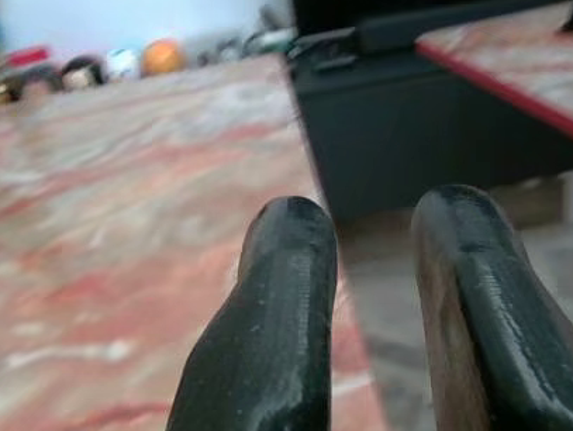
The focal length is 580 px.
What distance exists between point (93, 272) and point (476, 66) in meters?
0.499

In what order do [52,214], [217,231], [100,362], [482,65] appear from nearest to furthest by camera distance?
[100,362] < [217,231] < [52,214] < [482,65]

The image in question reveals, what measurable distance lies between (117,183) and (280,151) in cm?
15.3

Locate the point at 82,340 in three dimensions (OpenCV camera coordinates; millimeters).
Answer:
(-112, 69, 329)

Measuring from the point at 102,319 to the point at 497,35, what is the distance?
2.244 ft

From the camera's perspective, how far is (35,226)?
48.7 centimetres

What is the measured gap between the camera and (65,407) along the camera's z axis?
0.933 feet

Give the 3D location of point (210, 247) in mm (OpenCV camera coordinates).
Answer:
(-51, 21, 397)

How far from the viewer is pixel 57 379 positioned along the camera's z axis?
0.305 m

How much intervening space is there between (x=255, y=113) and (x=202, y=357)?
0.604m

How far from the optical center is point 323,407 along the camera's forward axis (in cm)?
6.1

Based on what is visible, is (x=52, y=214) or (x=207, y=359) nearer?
(x=207, y=359)

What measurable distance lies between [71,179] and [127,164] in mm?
54

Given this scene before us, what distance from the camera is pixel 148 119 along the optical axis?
71.3 centimetres

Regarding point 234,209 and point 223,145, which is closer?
point 234,209

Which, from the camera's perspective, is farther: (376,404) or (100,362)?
(100,362)

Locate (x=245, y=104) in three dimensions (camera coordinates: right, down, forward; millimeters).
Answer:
(-49, -136, 698)

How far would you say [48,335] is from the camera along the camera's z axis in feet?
1.117

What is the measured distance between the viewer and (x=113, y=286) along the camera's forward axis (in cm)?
37.5

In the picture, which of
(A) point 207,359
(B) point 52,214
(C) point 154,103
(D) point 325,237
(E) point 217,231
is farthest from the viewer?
(C) point 154,103

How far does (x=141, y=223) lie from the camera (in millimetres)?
451

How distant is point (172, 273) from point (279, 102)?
0.356 meters

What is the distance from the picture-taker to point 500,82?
1.962 feet
